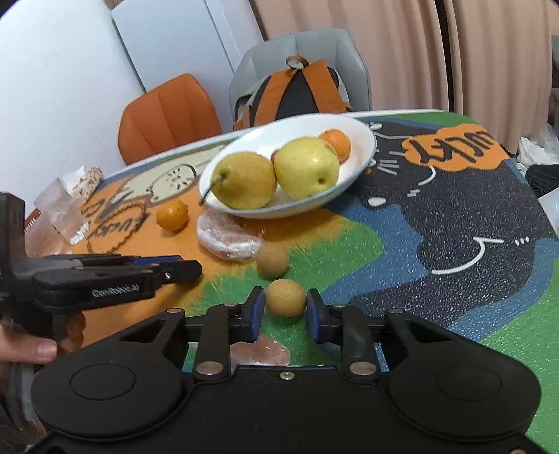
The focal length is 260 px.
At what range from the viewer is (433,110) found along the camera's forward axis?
0.361m

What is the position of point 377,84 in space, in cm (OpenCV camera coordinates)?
(51.4, -82.7, 125.2)

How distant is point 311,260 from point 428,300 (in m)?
0.101

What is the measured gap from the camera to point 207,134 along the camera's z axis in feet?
3.373

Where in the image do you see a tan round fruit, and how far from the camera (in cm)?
(285, 297), 13.7 cm

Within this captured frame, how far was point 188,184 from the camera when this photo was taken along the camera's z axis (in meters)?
0.399

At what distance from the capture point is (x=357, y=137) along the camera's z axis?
0.927ft

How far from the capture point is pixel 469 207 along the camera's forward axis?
0.666 ft

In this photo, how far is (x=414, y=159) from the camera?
277mm

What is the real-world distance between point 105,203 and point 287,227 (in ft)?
1.601

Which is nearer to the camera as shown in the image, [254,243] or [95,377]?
[95,377]

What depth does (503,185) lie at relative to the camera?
0.205m

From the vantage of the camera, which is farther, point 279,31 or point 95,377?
point 279,31

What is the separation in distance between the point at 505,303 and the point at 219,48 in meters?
1.191

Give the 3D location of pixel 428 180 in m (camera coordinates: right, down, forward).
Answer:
(0.151, -0.054, 0.247)

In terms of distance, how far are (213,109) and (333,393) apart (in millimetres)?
1106

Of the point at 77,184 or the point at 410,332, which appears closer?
the point at 410,332

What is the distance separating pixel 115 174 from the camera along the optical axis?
64.1 cm
